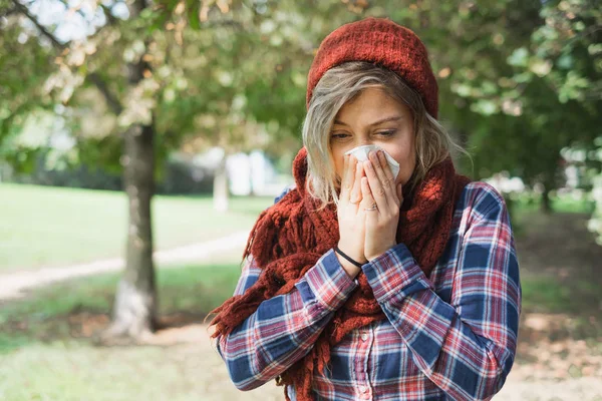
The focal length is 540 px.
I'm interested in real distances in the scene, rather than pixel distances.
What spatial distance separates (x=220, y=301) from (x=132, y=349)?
8.56ft

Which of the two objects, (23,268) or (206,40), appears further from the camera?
(23,268)

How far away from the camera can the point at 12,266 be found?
11.4m

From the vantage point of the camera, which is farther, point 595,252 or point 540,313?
point 595,252

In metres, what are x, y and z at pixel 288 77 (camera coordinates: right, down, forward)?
(-0.14, -1.37, 6.02)

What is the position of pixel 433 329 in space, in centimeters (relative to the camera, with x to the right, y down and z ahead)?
(33, 32, 132)

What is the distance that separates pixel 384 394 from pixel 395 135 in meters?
0.70

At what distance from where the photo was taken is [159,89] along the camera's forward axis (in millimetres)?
5930

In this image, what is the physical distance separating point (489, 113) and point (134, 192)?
4.61 m

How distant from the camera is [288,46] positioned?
6.20 metres

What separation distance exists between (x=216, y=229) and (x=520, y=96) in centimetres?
1513

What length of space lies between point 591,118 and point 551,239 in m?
9.90

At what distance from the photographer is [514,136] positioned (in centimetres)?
856

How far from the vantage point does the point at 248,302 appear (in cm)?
150

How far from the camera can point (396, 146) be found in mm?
1445

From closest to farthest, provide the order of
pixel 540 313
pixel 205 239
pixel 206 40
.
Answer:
1. pixel 206 40
2. pixel 540 313
3. pixel 205 239

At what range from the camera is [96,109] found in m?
8.91

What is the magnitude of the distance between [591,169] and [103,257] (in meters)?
11.2

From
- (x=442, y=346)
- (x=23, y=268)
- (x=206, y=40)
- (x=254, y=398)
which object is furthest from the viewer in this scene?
(x=23, y=268)

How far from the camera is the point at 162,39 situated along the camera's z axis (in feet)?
17.5

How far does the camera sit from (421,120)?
1.50 meters

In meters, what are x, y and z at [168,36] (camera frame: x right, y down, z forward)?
(-1.28, -1.58, 5.19)

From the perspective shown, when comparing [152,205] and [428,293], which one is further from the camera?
[152,205]
